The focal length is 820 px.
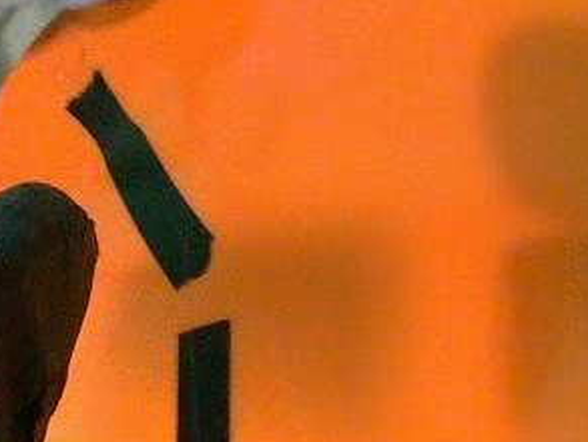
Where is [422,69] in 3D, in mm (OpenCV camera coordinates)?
(31, -37, 193)

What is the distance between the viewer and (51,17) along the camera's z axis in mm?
319

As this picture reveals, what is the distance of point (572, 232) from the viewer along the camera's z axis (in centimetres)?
15.6

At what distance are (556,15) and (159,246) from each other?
0.403 feet

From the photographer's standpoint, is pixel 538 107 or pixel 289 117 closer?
pixel 538 107

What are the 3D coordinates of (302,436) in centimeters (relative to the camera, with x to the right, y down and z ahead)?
(0.2, 4.6, 17.9)

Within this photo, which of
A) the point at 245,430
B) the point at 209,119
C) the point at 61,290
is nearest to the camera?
the point at 61,290

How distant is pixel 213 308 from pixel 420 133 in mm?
69

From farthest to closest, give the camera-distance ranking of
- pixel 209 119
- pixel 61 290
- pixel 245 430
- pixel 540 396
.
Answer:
pixel 209 119 > pixel 245 430 > pixel 540 396 > pixel 61 290

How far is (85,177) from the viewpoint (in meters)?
0.262

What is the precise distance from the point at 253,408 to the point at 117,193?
9.1cm

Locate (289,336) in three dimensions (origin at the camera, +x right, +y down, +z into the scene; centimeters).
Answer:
(-0.1, 2.7, 19.1)

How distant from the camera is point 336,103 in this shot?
206 millimetres

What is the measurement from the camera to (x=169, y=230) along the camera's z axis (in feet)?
0.756

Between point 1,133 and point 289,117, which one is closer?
point 289,117

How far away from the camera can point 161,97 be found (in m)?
0.252

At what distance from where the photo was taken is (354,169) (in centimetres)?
19.5

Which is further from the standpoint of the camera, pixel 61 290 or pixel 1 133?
pixel 1 133

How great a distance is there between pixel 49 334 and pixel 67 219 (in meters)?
0.015

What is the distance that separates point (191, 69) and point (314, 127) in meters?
0.058

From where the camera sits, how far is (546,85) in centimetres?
16.9

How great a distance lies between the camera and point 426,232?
0.583 ft

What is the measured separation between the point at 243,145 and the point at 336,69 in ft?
0.110
